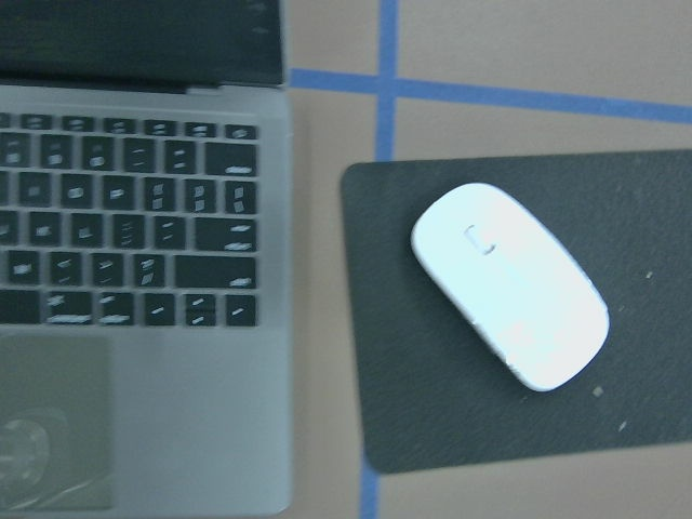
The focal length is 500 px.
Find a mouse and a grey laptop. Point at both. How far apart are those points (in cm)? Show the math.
Mouse: pixel (513, 280), depth ≈ 25.7 cm
Grey laptop: pixel (145, 116), depth ≈ 24.3 cm
Gap across the image ≈ 20.0 cm
Depth gap = 25.7 - 24.3 = 1.4 cm
Total distance = √(gap across the image² + depth gap²) = √(20.0² + 1.4²) = 20.0 cm
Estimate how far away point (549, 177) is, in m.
0.270
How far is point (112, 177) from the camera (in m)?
0.241
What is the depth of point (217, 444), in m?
0.246
